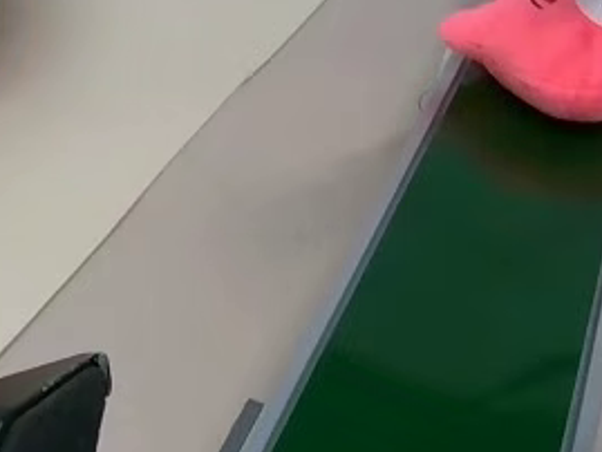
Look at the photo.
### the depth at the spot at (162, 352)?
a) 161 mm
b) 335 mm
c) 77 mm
b

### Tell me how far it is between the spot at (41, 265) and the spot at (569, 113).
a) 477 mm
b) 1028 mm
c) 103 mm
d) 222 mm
d

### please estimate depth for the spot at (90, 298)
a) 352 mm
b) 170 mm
a

